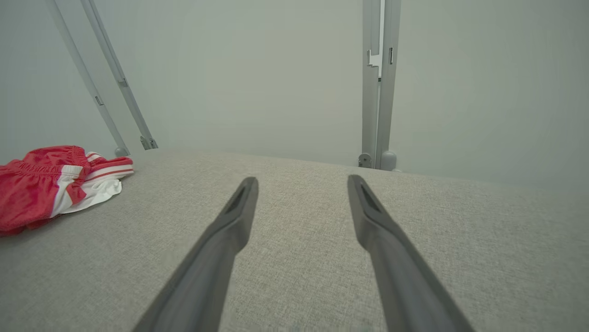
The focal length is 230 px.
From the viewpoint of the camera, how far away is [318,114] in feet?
2.108

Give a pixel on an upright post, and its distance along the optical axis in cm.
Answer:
(386, 93), 55.2 cm

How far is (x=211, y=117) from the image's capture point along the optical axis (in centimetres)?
82.6

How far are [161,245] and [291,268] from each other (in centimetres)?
14.7

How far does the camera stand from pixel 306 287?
18.0 cm

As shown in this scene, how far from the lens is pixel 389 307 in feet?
0.216

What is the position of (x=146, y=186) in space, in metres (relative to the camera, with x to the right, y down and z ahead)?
(-0.243, 0.034, 0.367)

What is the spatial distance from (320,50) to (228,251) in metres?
0.581

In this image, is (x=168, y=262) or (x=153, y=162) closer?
(x=168, y=262)

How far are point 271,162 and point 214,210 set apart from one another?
142 mm

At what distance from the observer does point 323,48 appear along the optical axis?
55.2 cm

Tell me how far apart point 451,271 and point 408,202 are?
0.090m

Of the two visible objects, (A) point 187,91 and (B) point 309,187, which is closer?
(B) point 309,187

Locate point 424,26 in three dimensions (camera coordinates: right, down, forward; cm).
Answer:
(26.8, -28.6, 45.7)

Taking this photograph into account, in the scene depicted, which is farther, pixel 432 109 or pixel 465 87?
pixel 432 109

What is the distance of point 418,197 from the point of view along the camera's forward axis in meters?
0.264

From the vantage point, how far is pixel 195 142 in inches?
36.98

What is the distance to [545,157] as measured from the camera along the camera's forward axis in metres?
0.467
